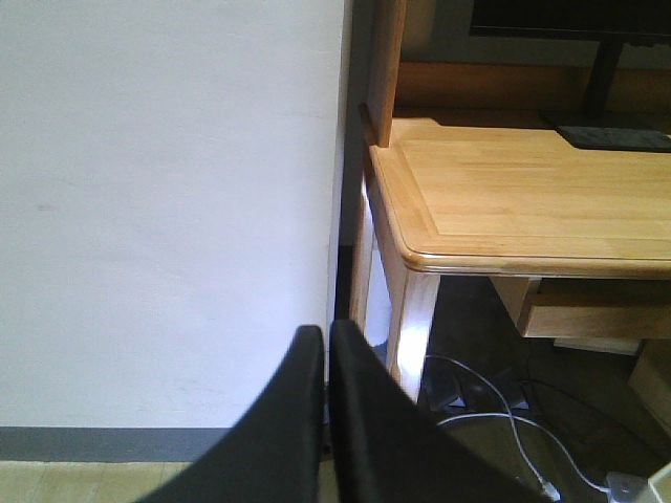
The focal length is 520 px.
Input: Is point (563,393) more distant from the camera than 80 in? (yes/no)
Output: No
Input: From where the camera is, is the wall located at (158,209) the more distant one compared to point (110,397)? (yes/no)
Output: No
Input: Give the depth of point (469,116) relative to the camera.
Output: About 0.921 m
